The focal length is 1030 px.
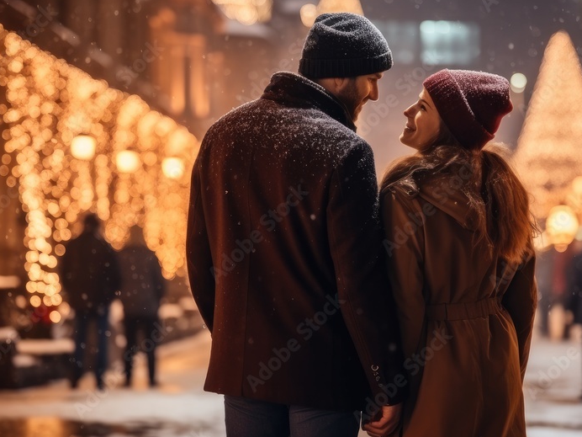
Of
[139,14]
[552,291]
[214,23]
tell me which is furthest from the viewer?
[214,23]

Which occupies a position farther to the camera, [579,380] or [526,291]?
[579,380]

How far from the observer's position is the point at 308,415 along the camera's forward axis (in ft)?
11.3

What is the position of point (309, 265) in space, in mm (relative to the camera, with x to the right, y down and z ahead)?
(60, 157, 3448)

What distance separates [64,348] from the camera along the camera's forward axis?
13.8 m

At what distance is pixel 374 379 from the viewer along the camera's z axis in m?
3.43

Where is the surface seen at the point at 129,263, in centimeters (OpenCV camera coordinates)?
(-209, 58, 1349)

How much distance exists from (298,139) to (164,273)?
24362mm

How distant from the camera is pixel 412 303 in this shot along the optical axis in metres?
3.61

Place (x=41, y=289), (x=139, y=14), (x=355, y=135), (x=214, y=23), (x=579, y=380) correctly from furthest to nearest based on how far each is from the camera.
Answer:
1. (x=214, y=23)
2. (x=139, y=14)
3. (x=41, y=289)
4. (x=579, y=380)
5. (x=355, y=135)

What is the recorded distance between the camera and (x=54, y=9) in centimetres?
2385

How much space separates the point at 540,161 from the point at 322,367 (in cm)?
5397

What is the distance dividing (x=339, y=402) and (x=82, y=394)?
9.18m

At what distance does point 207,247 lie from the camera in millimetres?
3787

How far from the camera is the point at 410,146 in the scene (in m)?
3.98

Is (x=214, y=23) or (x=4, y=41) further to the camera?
(x=214, y=23)

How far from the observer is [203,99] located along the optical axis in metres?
41.7

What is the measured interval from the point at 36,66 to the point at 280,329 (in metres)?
16.6

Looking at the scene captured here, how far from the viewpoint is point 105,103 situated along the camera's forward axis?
22.9 metres

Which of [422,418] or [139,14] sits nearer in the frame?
[422,418]

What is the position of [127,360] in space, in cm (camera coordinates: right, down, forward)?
(-210, 183, 1340)

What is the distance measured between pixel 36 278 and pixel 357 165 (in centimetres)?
1407

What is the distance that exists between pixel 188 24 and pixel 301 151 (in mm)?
36214
